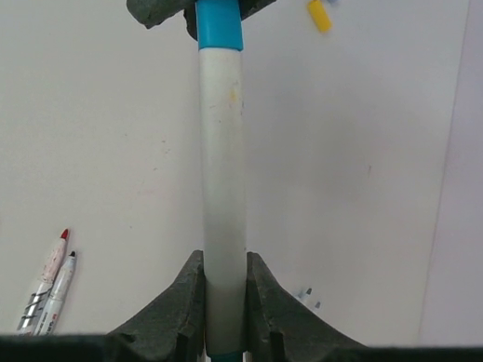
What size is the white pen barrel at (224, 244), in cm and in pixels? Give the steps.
Real span: about 8.3 cm
Opposite edges: (220, 48), (227, 352)
Span in the image = sqrt((227 - 220)^2 + (352 - 48)^2) = 304 px
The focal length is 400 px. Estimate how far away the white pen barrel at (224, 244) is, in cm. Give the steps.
Distance from the camera = focal length * real span / span in the image = 400 * 8.3 / 304 = 10.9 cm
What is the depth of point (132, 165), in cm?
29.2
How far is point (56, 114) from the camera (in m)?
0.258
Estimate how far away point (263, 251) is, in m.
0.374
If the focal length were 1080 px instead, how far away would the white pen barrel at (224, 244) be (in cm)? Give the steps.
Distance from the camera = focal length * real span / span in the image = 1080 * 8.3 / 304 = 29.5 cm
